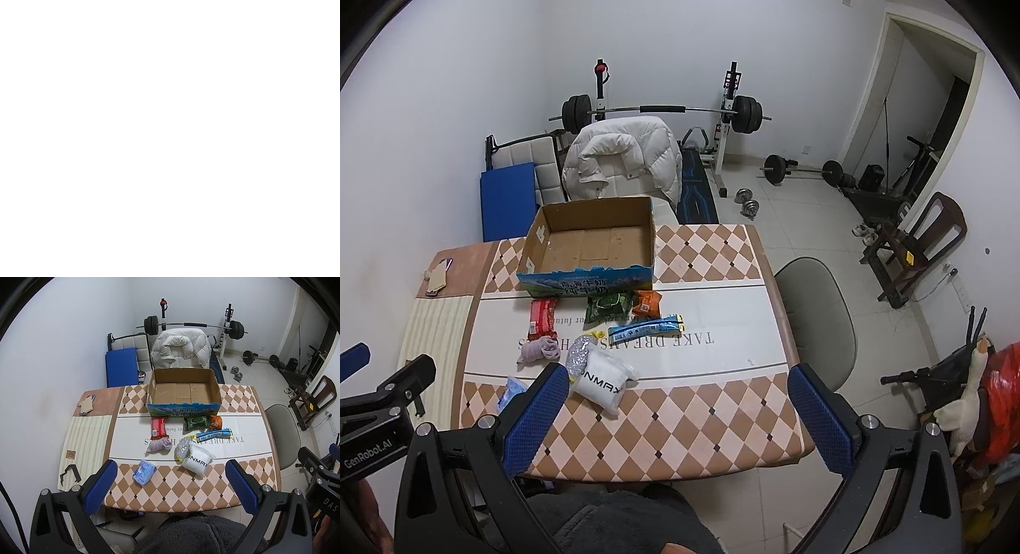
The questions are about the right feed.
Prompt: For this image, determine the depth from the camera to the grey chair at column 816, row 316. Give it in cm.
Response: Its depth is about 60.9 centimeters.

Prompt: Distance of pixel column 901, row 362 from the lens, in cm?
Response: Around 132.7 centimeters.

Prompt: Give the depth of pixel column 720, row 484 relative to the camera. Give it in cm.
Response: Roughly 95.3 centimeters.

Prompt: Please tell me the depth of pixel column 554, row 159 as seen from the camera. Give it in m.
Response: I'd estimate 1.045 meters.

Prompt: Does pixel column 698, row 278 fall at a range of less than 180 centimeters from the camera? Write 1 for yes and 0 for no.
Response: 1

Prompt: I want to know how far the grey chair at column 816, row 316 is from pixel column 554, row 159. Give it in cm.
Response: I'd say 126.5 centimeters.

